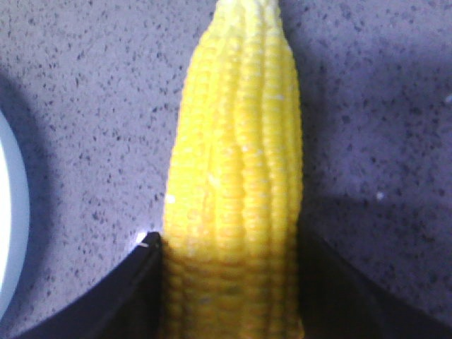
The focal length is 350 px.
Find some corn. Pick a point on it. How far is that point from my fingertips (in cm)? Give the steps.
Where the fingertips would meet: at (232, 256), depth ≈ 11.7 cm
Corn: at (236, 162), depth ≈ 10.5 cm
Ahead = object depth − fingertip depth = 10.5 − 11.7 = -1.2 cm
Right of the fingertips ≈ 0.1 cm
Down from the fingertips ≈ -3.1 cm
Straight-line distance = √(ahead² + right² + down²) = √((-1.2)² + 0.1² + (-3.1)²) = 3.3 cm
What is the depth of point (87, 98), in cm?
17.1
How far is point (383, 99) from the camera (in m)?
0.136
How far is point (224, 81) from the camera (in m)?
0.111
